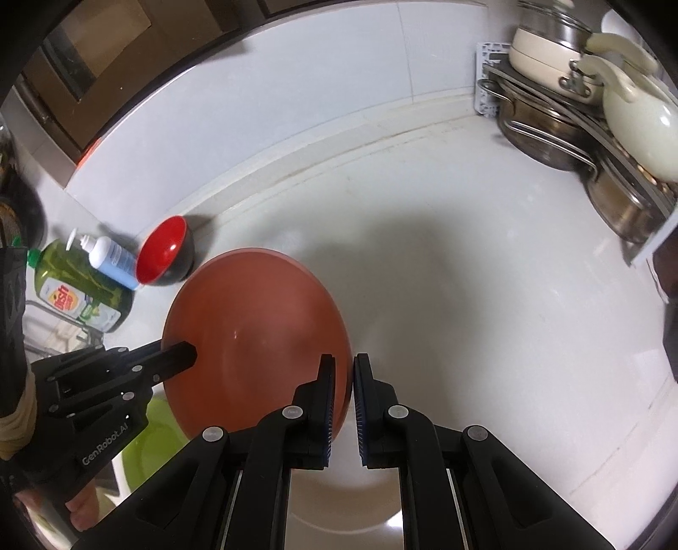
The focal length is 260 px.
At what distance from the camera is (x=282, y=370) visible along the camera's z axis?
0.507 feet

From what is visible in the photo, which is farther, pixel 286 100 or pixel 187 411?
pixel 286 100

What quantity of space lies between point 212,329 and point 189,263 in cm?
24.1

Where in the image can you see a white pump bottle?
[110,258]

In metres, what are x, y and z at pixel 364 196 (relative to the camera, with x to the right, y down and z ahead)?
(0.029, -0.128, 0.339)

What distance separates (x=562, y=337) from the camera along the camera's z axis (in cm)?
20.3

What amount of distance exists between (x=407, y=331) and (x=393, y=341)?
17 millimetres

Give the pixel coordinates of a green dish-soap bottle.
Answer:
(72, 292)

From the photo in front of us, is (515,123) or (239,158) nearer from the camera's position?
(515,123)

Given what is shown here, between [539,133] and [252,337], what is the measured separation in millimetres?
437

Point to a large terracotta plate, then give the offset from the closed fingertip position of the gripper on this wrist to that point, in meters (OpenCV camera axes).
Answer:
(254, 322), offset (-0.056, -0.017, 0.027)

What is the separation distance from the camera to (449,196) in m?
0.308

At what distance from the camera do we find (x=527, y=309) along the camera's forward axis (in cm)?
22.7

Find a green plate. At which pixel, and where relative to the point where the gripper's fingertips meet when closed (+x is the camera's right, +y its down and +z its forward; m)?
(157, 436), offset (-0.258, 0.166, 0.122)

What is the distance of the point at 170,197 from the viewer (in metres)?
0.345

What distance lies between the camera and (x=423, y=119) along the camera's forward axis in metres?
0.369

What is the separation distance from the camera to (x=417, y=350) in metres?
0.241

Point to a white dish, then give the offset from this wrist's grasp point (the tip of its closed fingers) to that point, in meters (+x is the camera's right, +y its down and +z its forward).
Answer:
[339, 508], offset (-0.004, 0.175, 0.059)

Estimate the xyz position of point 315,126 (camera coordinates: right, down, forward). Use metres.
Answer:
(-0.043, -0.255, 0.346)

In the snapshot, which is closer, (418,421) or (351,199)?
(418,421)

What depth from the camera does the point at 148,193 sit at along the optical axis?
1.035ft

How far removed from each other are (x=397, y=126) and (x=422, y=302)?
311 millimetres
